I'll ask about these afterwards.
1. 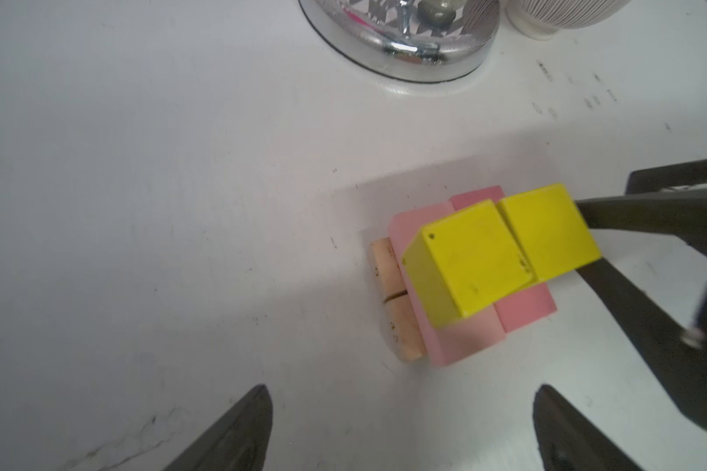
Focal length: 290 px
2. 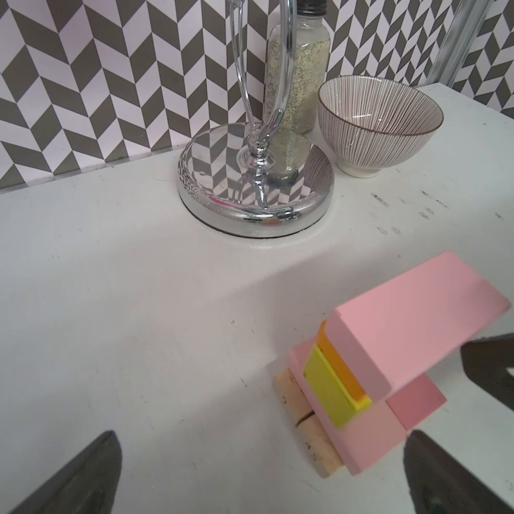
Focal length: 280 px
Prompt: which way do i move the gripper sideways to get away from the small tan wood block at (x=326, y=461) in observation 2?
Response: Left

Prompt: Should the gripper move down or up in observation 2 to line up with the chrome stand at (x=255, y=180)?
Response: Up

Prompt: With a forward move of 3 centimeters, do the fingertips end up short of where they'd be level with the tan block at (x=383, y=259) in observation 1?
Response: Yes

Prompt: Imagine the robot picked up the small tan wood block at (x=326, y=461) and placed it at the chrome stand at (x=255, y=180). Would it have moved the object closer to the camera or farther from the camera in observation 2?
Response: Farther

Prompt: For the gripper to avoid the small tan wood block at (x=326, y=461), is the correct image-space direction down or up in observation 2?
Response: Up

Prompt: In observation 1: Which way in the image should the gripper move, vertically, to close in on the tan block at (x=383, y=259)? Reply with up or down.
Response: Up

